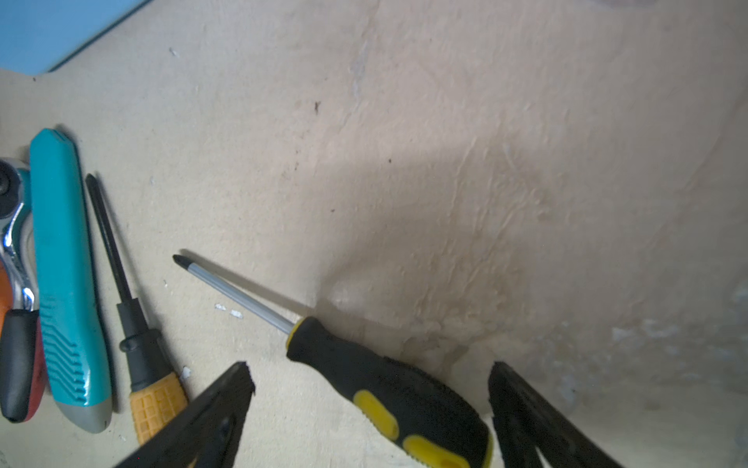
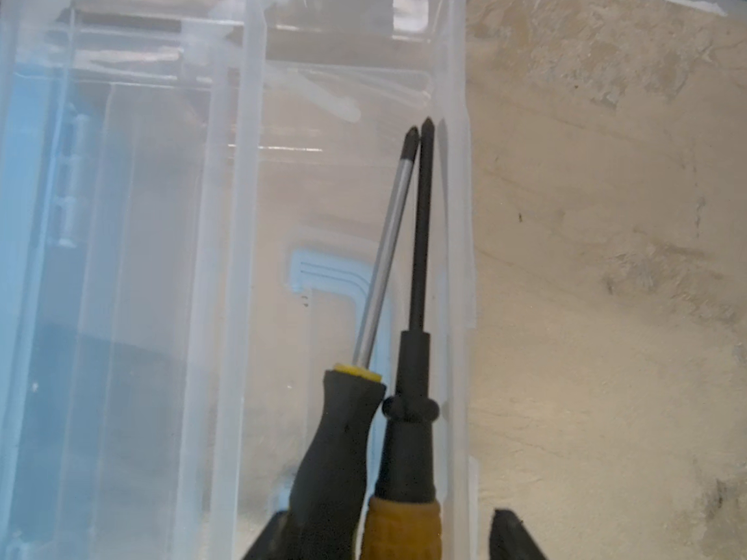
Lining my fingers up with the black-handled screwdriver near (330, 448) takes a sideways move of 1.5 cm to the left.
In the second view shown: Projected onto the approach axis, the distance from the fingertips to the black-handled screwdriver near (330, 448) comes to 2.3 cm.
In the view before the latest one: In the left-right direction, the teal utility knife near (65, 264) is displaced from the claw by 16.0 cm to the left.
